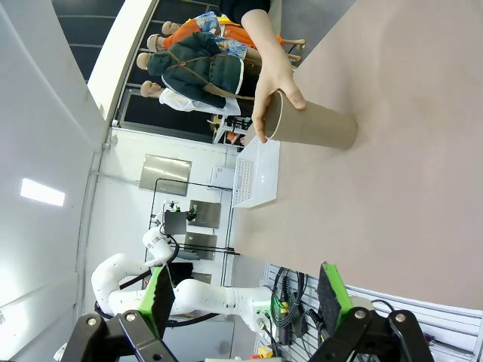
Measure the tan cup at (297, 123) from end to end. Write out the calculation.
Real size: about 17.3 cm
Endpoints: (266, 112), (353, 143)
Apparent size = sqrt((353 - 266)^2 + (143 - 112)^2) = 92 px
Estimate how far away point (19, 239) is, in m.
1.87
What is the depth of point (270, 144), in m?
0.91
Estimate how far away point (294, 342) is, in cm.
81.2
